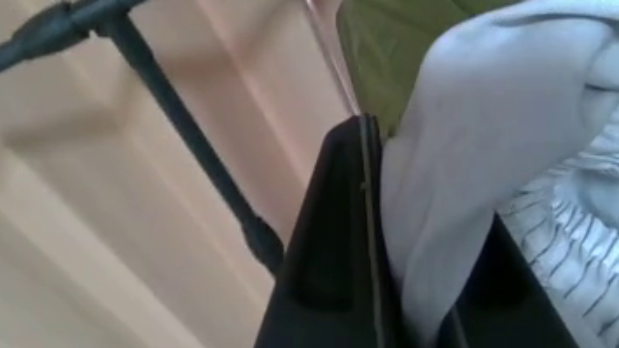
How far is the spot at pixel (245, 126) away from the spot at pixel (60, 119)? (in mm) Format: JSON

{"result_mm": 210}

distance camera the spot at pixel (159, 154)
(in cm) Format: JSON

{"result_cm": 69.0}

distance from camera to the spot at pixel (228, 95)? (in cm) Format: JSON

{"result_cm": 69.1}

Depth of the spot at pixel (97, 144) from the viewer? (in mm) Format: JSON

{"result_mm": 670}

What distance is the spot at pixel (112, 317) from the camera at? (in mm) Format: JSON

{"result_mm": 837}

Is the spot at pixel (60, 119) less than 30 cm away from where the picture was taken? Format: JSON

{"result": false}

